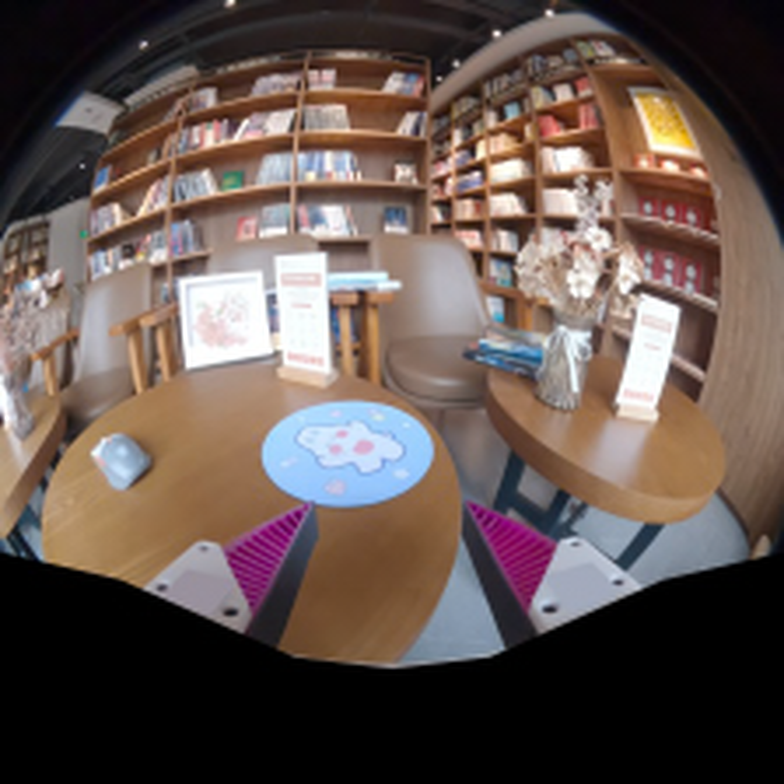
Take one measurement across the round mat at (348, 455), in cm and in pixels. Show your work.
Real size ≈ 19.4 cm
Opposite edges: (264, 455), (432, 455)
Size in pixels = 432 - 264 = 168 px
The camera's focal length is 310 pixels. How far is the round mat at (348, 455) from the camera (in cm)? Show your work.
Depth = focal length * real size / size in pixels = 310 * 19.4 / 168 = 35.8 cm
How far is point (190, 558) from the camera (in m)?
0.080
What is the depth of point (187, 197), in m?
1.299
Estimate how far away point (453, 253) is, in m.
1.156
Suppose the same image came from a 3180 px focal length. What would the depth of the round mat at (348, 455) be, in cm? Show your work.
Depth = focal length * real size / size in pixels = 3180 * 19.4 / 168 = 367.2 cm
